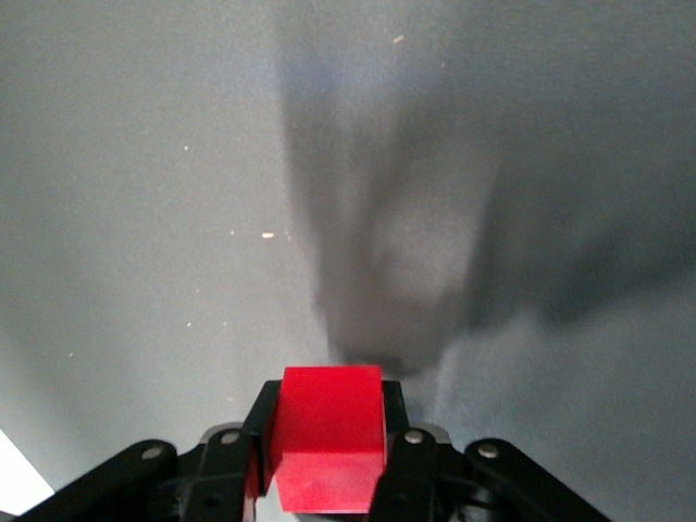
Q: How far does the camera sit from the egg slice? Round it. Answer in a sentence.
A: I can't tell, because I don't see any egg slice.
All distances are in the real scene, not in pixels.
Q: What distance is there between pixel (557, 452) and pixel (657, 410)? Round it. Answer in a sentence.
A: A straight line from pixel (557, 452) to pixel (657, 410) would be 4 cm long.
